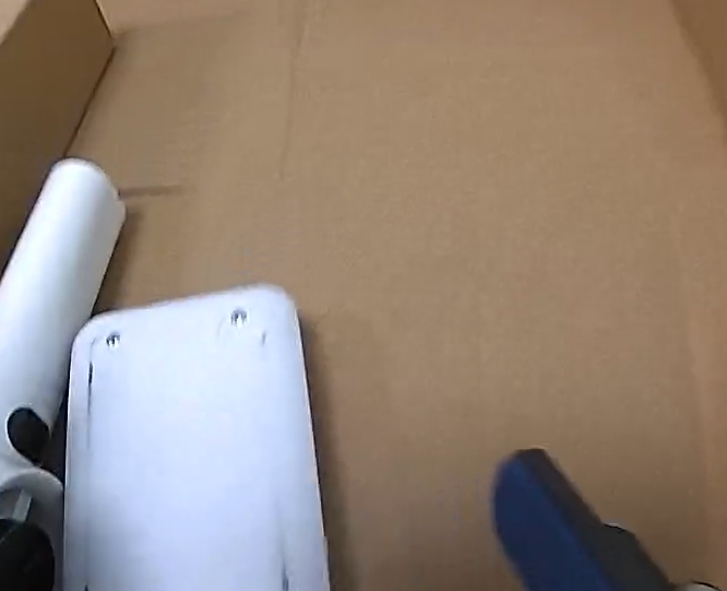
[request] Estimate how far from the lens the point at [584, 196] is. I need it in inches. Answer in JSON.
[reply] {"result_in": 8}
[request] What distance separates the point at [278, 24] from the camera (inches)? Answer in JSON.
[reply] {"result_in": 11}
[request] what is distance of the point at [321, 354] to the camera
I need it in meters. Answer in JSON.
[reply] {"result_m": 0.18}
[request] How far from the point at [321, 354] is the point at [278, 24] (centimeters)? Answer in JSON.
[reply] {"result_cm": 16}
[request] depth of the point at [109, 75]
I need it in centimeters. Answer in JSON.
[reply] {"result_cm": 26}
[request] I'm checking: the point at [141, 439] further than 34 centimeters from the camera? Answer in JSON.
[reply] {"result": false}
